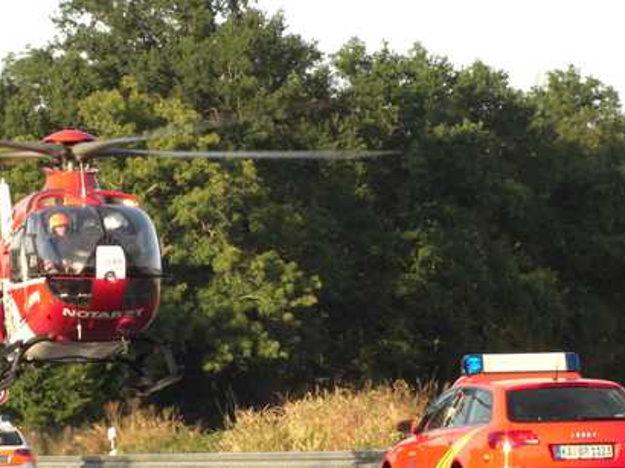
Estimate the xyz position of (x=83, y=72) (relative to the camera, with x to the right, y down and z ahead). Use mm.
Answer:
(-8497, -5985, 70190)

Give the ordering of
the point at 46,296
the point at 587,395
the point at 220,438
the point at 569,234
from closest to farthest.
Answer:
the point at 587,395, the point at 46,296, the point at 220,438, the point at 569,234

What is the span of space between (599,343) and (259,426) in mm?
42887

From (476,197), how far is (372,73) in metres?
6.12

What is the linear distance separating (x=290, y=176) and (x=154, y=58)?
6536 millimetres

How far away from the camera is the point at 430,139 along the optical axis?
233 ft

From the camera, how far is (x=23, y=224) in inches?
1288

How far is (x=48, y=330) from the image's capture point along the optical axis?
32266mm

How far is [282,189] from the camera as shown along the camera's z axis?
222 feet

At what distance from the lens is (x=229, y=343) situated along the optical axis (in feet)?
202

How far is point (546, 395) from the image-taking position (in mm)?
17727

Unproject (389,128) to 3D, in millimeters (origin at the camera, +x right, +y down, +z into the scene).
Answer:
(2825, -3863, 70126)

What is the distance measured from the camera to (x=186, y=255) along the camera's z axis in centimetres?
6245

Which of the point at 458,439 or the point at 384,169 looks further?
the point at 384,169

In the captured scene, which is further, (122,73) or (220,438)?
(122,73)

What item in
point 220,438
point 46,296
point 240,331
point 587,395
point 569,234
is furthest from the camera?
point 569,234

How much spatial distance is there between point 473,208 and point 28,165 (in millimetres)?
18270

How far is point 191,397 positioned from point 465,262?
11.7 meters

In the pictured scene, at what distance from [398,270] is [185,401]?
10072 millimetres

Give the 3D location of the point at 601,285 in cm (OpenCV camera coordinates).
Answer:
(1204, 217, 7956)

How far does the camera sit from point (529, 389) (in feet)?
58.3

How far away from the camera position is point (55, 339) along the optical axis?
32.5 metres
